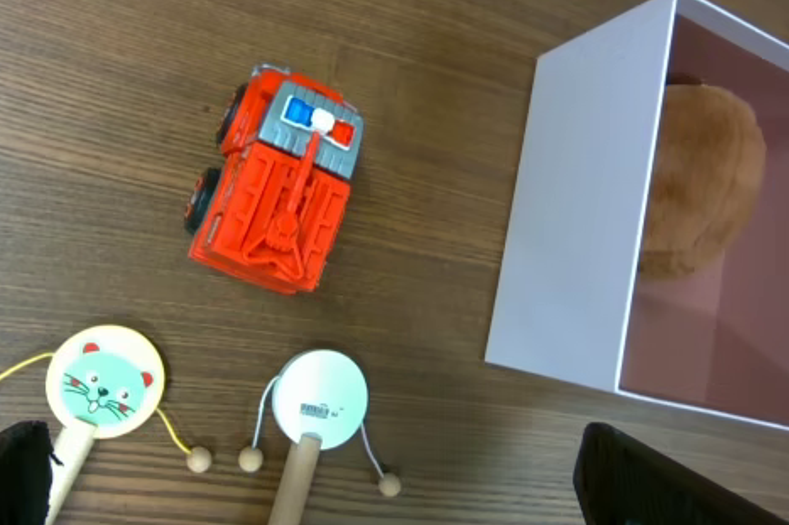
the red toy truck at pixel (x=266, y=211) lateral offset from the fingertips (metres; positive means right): -0.019
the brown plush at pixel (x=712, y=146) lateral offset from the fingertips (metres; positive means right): 0.198
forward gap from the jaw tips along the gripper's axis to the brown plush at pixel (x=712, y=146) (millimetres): 198
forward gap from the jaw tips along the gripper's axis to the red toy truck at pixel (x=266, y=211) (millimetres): 125
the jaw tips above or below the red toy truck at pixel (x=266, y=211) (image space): below
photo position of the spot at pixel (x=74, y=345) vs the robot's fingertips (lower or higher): higher
